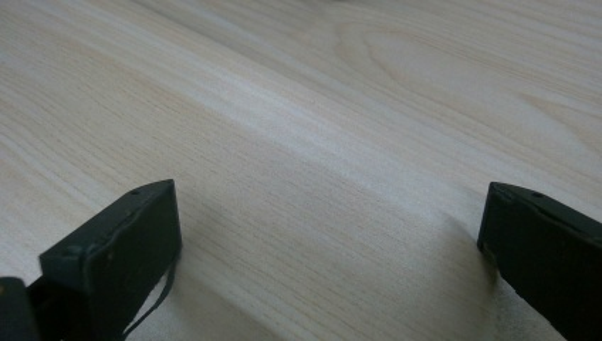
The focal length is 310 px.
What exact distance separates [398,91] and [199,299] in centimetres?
10.5

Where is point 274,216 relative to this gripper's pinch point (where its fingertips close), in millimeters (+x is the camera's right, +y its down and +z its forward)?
(-17, 9, -11)

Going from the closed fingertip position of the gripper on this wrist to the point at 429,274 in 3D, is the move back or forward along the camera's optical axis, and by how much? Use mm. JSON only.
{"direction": "back", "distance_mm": 19}

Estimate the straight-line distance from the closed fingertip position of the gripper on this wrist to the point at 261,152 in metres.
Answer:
0.026

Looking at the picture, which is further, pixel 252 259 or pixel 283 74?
pixel 283 74

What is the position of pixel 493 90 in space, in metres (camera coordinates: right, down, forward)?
(0.079, -0.033, 0.126)

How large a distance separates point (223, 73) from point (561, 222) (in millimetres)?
120

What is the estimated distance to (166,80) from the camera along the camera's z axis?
0.128 m

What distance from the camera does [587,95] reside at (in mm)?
125

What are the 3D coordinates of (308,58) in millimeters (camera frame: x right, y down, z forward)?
(4, -48, 134)

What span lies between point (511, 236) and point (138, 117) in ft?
0.420

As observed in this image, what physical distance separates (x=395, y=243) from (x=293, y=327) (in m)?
0.040

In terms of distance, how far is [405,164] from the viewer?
4.34 inches

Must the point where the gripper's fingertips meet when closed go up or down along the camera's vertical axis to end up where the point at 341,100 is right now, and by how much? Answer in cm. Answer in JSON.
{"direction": "up", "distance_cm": 3.5}

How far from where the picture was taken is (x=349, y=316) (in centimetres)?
8.8

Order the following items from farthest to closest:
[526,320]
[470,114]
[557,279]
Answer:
[470,114] > [526,320] > [557,279]

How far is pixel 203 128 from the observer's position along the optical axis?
0.117 meters

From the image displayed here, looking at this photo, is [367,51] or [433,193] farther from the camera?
[367,51]

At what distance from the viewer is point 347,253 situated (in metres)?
0.096

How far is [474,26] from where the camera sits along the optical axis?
0.144 metres

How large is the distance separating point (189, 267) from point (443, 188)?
87mm

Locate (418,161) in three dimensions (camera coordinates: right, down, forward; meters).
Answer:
(0.042, -0.003, 0.111)

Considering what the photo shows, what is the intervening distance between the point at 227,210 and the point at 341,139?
1.89 inches

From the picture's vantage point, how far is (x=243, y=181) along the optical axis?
0.352 feet

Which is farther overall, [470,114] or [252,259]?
[470,114]

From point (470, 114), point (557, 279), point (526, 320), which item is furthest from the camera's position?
point (470, 114)

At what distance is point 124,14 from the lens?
0.147m
